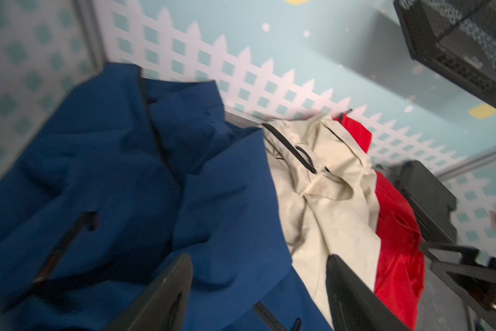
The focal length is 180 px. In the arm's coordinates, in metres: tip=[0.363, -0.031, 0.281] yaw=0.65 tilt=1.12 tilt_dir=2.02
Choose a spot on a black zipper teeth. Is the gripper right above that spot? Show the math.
Black zipper teeth: pixel (268, 127)
Spot straight below the gripper: (211, 282)
Gap right in the image: about 0.100 m
Gap up in the image: about 0.288 m
Image right, in the arm's axes = (cos(yaw), sin(yaw)) = (cos(0.65), sin(0.65)) = (0.796, 0.605)
Image up, in the arm's axes = (-sin(yaw), cos(yaw)) = (-0.605, 0.796)
Move = gap right * image right + gap up * image up = 0.100 * (0.796, 0.605) + 0.288 * (-0.605, 0.796) = (-0.095, 0.290) m
Goal = tip + move = (0.363, -0.031) + (-0.095, 0.290) = (0.268, 0.259) m
Length of the move = sqrt((-0.095)^2 + 0.290^2) = 0.305 m
Lined up (within 0.02 m)? 0.305 >= 0.02, so no
